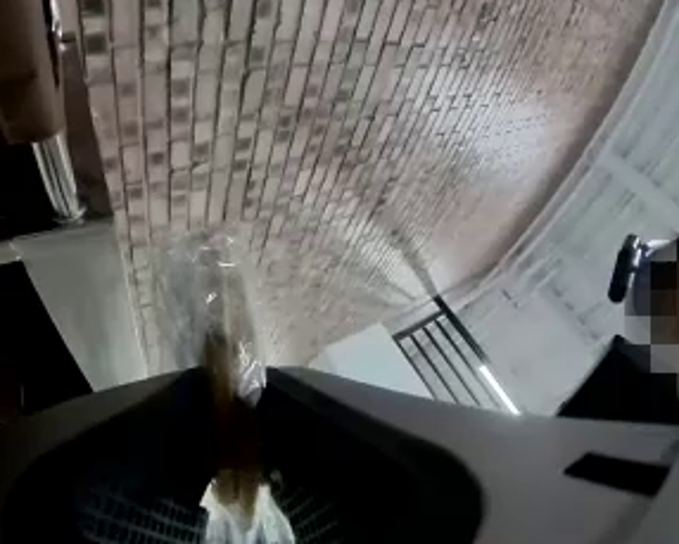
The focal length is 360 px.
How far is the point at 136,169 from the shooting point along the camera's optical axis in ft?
2.38

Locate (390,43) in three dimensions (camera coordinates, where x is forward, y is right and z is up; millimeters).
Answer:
(880, 172, 614)

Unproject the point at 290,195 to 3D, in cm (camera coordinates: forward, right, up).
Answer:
(115.7, -15.5, 24.8)

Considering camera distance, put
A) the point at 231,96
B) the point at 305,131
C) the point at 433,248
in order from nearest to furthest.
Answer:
the point at 231,96
the point at 305,131
the point at 433,248

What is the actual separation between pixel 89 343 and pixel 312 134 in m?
0.84

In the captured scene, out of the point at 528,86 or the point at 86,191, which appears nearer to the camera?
the point at 86,191

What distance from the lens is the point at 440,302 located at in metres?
3.79

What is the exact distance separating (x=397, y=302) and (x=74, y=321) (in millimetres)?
2890

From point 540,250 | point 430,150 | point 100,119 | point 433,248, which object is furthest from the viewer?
point 540,250

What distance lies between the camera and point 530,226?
13.290 feet

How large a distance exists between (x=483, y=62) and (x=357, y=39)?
2.187 feet

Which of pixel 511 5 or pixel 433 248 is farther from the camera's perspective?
pixel 433 248

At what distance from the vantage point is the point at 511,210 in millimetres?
3016

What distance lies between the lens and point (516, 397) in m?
4.70

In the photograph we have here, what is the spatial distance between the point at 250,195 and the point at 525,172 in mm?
2222

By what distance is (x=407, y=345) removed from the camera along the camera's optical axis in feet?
12.55

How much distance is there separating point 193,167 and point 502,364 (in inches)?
195.06

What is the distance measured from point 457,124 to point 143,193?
1245mm

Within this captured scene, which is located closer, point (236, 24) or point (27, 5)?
point (27, 5)

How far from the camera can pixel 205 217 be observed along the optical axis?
1002 mm

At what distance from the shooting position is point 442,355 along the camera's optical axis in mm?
3867

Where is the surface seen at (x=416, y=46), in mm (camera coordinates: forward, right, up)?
(944, 262, 644)

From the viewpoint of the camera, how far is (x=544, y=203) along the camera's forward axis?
3.74 meters
